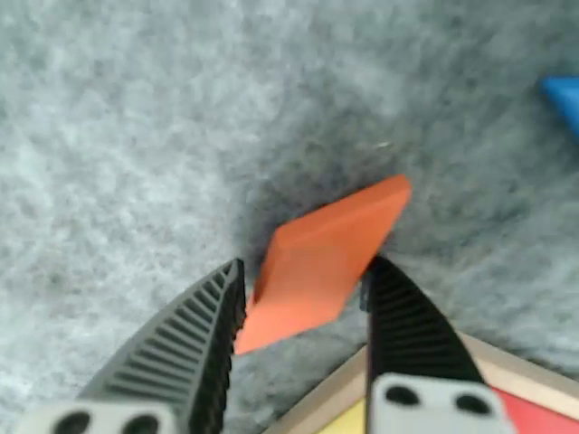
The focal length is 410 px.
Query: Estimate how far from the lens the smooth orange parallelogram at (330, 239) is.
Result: About 10.6 cm
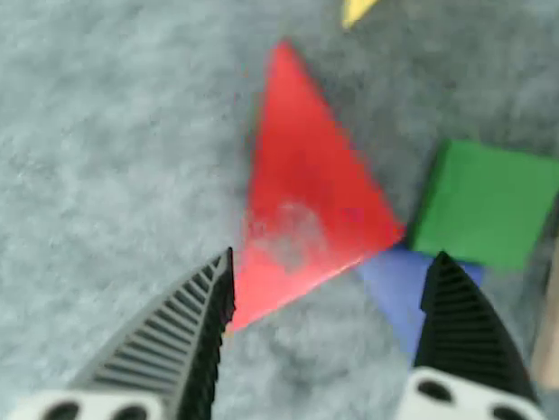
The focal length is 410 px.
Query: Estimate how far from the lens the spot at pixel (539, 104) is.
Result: About 12.6 cm
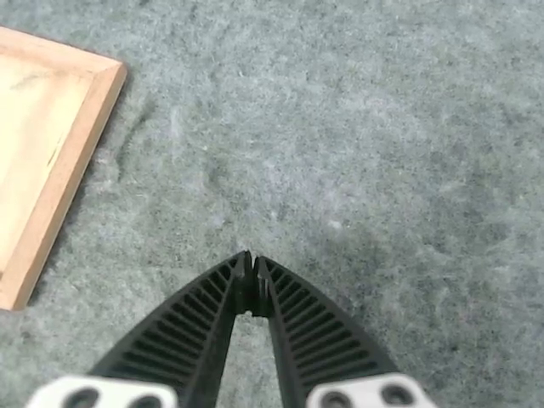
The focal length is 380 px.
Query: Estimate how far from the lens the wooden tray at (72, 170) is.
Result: About 17.4 cm
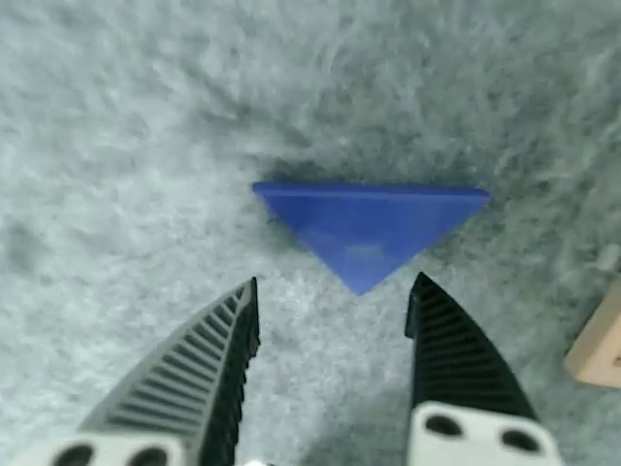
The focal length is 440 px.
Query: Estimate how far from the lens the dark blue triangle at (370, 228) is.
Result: About 12.9 cm
